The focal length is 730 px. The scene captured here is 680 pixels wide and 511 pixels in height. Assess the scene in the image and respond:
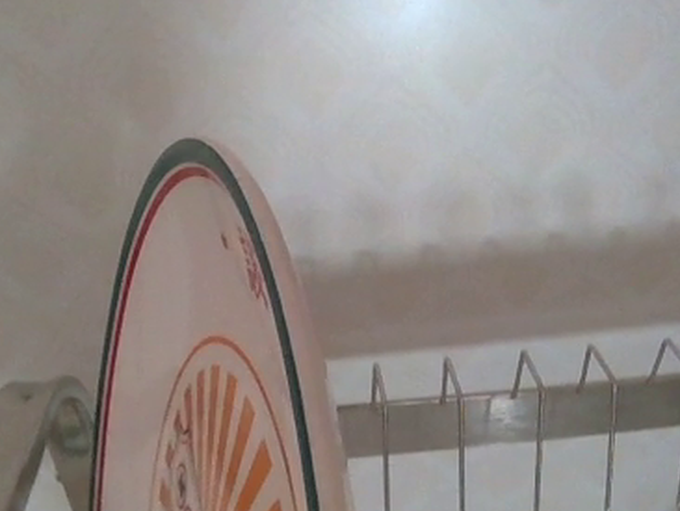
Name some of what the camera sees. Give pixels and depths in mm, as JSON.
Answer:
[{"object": "white plate", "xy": [190, 469], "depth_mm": 168}]

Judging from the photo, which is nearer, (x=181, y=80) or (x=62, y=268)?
(x=181, y=80)

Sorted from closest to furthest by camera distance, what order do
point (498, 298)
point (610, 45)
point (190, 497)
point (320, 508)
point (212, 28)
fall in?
point (320, 508) < point (190, 497) < point (212, 28) < point (610, 45) < point (498, 298)

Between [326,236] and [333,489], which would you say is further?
[326,236]

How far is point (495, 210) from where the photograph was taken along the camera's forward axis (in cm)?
33.3

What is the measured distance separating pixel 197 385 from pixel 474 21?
19.4 centimetres

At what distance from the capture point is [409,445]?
30.3cm

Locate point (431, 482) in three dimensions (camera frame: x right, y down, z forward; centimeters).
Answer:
(5.4, 13.4, 42.1)

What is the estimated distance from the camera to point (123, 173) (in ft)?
0.995

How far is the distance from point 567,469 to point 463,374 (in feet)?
0.357

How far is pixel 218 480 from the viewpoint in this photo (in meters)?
0.155

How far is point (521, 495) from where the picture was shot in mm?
435

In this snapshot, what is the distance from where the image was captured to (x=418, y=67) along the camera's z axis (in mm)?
297

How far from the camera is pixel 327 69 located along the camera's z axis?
0.292 meters

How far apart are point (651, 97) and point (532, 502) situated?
0.253 metres

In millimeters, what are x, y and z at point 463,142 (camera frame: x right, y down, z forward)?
(52, -47, 315)

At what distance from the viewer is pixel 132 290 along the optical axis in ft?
0.615

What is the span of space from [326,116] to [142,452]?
0.527 ft
